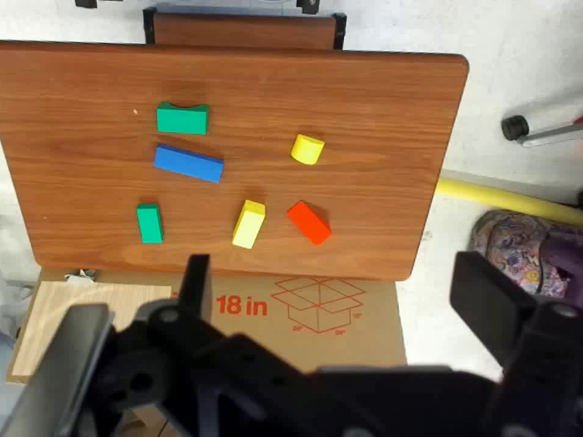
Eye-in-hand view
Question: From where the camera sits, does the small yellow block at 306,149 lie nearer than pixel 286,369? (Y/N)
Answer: N

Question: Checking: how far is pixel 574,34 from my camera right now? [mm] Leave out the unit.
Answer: 1287

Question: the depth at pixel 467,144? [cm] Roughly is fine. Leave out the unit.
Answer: 147

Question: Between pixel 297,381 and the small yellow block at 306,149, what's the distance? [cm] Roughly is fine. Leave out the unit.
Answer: 51

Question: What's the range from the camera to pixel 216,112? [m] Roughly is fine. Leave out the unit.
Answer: 0.57

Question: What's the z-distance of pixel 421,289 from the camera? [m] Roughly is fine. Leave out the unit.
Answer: 1.78

